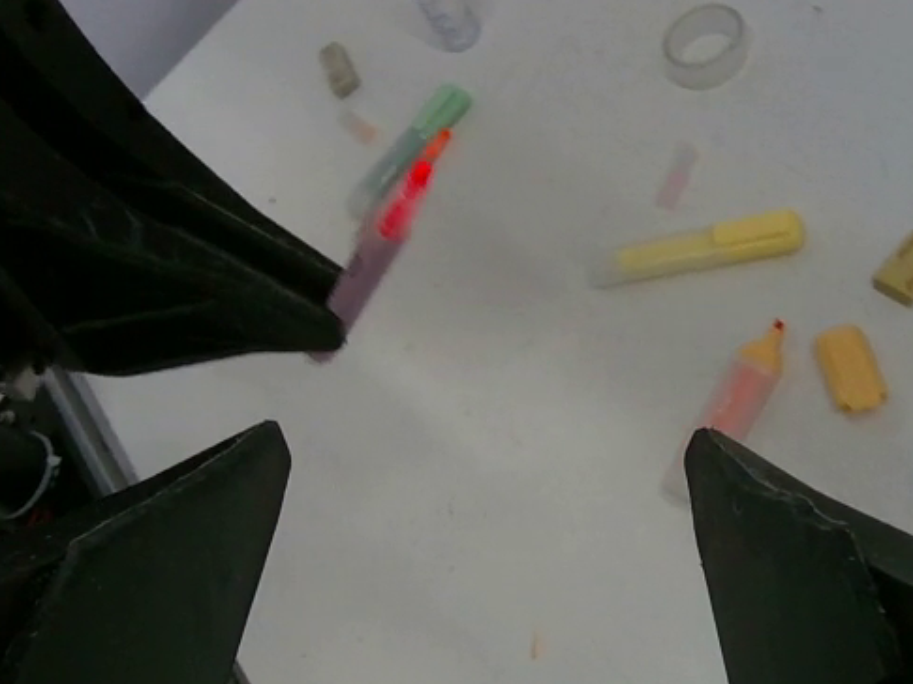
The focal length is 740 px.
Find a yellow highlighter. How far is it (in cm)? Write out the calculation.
Location: (769, 235)
Opposite edges: (594, 269), (802, 228)
Apparent size = √((802 − 594)² + (269 − 228)²) = 212 px
Actual size ≈ 11.7 cm
Depth = focal length × actual size ÷ apparent size = 740 × 11.7 ÷ 212 = 40.8 cm
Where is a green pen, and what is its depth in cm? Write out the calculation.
Location: (448, 106)
Opposite edges: (349, 210), (461, 91)
Apparent size = √((461 − 349)² + (210 − 91)²) = 163 px
Actual size ≈ 11.8 cm
Depth = focal length × actual size ÷ apparent size = 740 × 11.8 ÷ 163 = 53.6 cm
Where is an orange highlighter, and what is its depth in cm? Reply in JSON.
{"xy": [752, 376], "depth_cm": 36.9}
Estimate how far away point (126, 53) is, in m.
0.720
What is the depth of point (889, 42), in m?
0.423
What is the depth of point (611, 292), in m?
0.432
